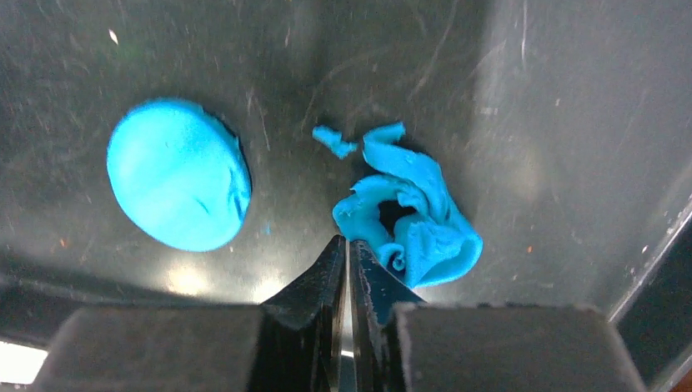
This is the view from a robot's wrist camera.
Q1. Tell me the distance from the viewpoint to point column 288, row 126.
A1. Close to 14 cm.

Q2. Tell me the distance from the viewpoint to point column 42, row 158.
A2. Close to 15 cm.

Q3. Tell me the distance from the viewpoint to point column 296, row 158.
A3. Close to 14 cm.

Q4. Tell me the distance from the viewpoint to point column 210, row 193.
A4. Close to 15 cm.

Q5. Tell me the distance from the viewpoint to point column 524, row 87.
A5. Close to 12 cm.

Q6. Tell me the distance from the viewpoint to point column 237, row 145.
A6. Close to 14 cm.

